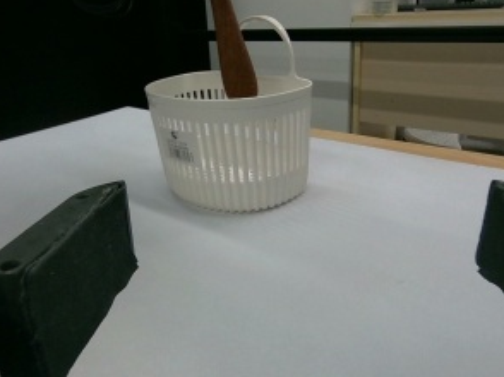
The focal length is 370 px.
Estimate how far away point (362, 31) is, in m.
1.13
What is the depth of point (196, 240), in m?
0.29
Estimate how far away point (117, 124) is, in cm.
61.1
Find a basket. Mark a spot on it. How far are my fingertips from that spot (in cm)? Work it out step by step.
Where the fingertips would meet: at (301, 192), depth ≈ 11.2 cm
Basket: at (234, 141), depth ≈ 29.4 cm
Forward = object depth − fingertip depth = 29.4 − 11.2 = 18.2 cm
Right of the fingertips ≈ -3.9 cm
Down from the fingertips ≈ -3.0 cm
Straight-line distance = √(forward² + right² + down²) = √(18.2² + (-3.9)² + (-3.0)²) = 18.9 cm
